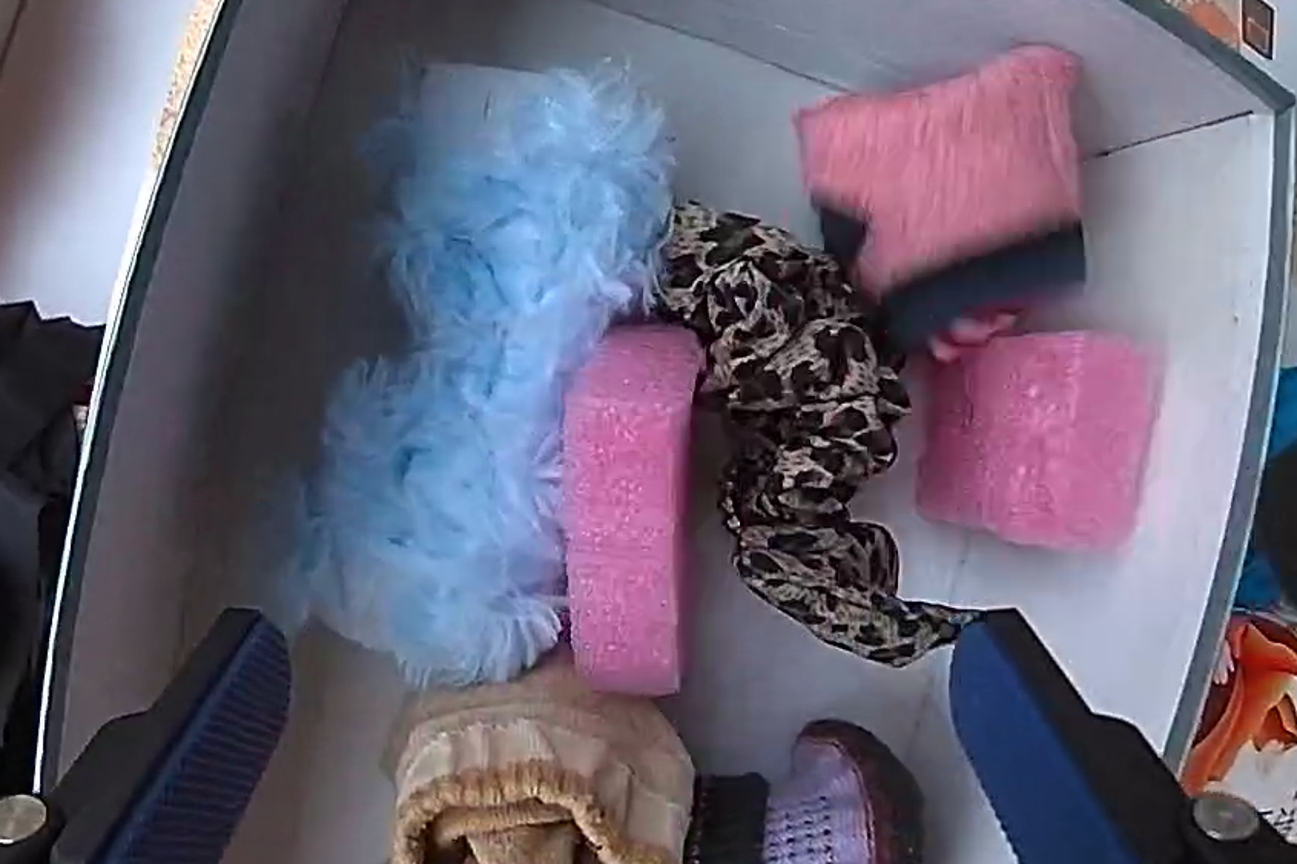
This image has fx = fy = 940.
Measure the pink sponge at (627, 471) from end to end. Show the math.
True size ≈ 7.4 cm
Edges: (613, 690), (638, 326)
Size in the image = √((638 − 613)² + (690 − 326)²) = 365 px
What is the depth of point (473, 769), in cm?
15.9
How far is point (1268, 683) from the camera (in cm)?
20.2
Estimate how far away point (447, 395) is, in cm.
18.4
